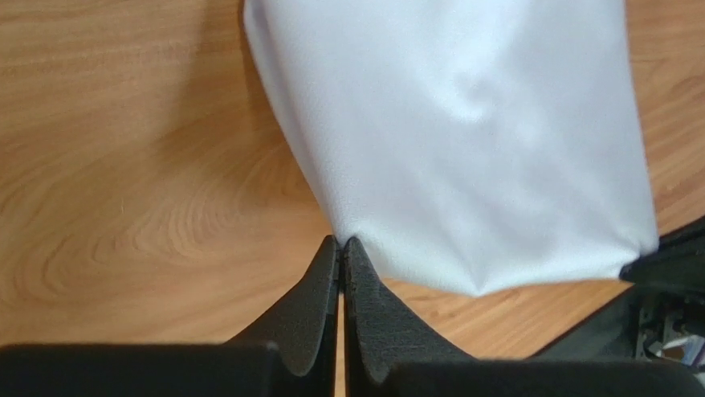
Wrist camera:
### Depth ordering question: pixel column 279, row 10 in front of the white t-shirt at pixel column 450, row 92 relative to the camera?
Yes

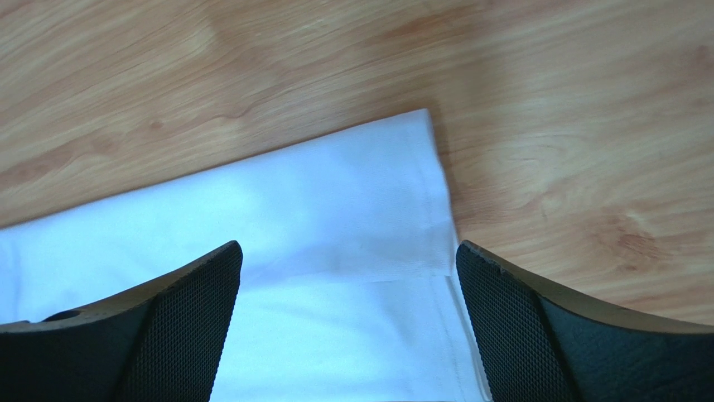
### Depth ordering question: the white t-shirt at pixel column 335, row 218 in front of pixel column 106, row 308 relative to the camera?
No

